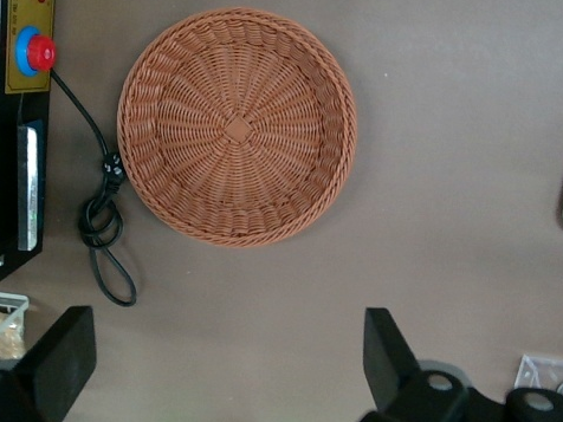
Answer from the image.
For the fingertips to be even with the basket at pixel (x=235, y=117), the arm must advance 0.444 metres.
